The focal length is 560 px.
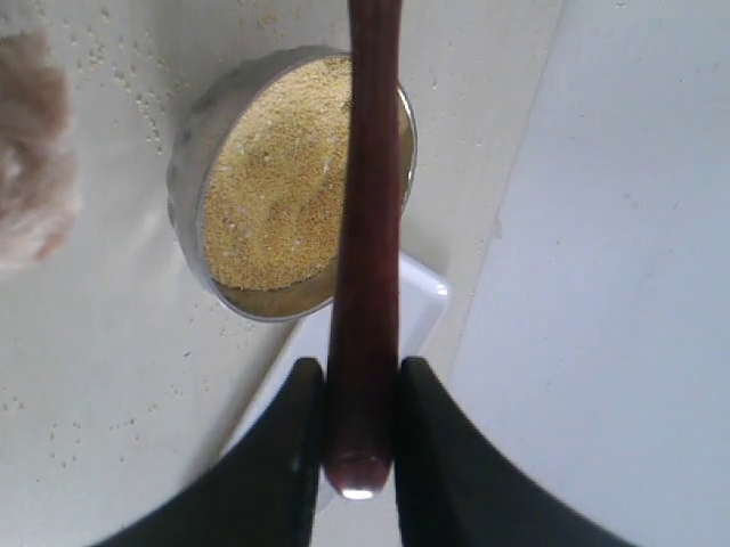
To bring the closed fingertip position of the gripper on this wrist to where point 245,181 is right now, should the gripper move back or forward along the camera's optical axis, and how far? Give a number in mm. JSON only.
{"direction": "forward", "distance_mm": 152}

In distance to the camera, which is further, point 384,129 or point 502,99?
point 502,99

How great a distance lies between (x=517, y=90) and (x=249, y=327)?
30.9cm

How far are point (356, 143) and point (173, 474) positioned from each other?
338mm

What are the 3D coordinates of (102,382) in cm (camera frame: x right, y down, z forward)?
(-14.0, 7.2, 30.6)

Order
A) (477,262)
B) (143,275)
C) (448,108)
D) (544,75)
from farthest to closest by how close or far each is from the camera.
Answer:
(477,262) > (544,75) > (448,108) > (143,275)

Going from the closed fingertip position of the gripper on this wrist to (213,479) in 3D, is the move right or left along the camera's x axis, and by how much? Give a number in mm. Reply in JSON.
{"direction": "left", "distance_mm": 19}

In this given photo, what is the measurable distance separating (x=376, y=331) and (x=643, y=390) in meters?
0.474

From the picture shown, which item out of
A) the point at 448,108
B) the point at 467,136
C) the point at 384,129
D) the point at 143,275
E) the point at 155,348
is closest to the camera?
the point at 384,129

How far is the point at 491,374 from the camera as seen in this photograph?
61.8 cm

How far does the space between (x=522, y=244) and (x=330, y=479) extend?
0.486 metres

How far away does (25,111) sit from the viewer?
11.1 centimetres

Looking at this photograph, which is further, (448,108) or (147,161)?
(448,108)

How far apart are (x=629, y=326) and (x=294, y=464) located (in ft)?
1.598

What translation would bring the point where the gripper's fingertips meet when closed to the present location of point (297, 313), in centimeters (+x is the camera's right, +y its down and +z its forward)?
(-3.4, 0.2, 17.7)

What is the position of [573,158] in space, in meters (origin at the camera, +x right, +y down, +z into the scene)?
(0.188, -0.081, 0.505)

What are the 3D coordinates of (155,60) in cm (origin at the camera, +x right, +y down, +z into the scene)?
(-9.2, -8.4, 25.3)

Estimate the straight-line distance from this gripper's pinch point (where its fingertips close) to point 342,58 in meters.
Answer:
0.182

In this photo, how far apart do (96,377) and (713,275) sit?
0.440 metres

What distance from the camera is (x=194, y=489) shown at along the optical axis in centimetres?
7.1

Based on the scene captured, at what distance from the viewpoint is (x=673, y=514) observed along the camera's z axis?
499mm

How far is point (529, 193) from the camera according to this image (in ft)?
1.778

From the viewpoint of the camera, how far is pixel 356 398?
103mm

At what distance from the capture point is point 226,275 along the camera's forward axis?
278 mm

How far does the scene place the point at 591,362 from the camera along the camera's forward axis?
0.530 meters

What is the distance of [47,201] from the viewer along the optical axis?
0.373 feet
